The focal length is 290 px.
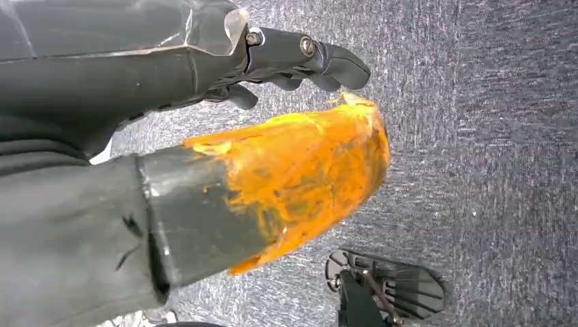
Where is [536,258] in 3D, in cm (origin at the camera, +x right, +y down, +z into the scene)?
(38.4, 14.8, 45.7)

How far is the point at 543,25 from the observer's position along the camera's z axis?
0.468 meters

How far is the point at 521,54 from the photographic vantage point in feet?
1.581

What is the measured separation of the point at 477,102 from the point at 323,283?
0.483 meters

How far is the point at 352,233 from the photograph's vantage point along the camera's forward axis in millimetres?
629

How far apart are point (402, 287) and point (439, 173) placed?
22.7 cm

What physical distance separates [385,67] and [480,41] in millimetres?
171

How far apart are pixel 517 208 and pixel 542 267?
0.095 m

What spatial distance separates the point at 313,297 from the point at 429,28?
622 millimetres

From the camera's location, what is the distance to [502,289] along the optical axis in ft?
1.570

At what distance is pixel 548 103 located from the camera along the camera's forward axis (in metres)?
0.460

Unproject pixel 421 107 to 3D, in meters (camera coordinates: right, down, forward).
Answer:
(0.247, -0.112, 0.565)

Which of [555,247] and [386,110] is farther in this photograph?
[386,110]

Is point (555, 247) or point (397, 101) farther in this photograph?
point (397, 101)

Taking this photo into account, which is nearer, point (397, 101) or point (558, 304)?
point (558, 304)

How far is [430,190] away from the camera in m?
0.547

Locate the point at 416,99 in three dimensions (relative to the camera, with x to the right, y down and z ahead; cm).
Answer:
(23.9, -12.8, 57.1)

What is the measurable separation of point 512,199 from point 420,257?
0.611ft

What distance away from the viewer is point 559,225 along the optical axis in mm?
444

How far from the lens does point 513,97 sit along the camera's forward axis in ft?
1.589

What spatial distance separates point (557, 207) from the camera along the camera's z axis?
44.6 centimetres
